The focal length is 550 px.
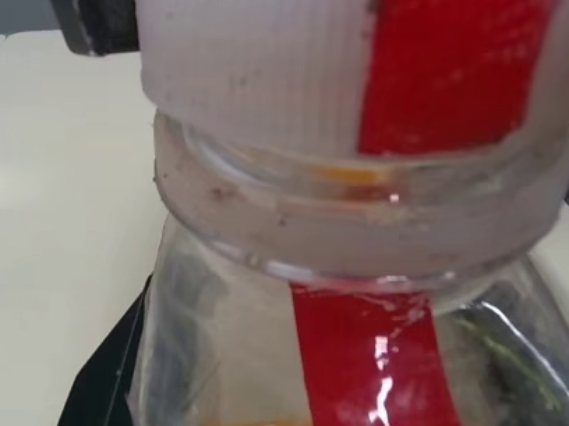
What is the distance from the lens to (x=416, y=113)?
0.205ft

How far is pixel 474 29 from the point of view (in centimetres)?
5.7

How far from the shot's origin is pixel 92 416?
0.063 m

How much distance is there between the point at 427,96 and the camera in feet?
0.201

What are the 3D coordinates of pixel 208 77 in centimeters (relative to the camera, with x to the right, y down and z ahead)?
(-0.9, -1.6, 6.6)

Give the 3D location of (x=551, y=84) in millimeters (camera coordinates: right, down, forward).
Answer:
(30, -15, 62)

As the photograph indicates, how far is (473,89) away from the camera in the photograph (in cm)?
6.1

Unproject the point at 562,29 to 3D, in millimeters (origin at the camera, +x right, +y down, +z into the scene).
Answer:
(29, -19, 58)

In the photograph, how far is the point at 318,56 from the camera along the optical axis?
6.0 cm

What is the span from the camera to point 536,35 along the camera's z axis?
58mm

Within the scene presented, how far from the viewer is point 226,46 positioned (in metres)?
0.062

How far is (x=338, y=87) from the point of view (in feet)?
0.203

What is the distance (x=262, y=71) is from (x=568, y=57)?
0.110 ft
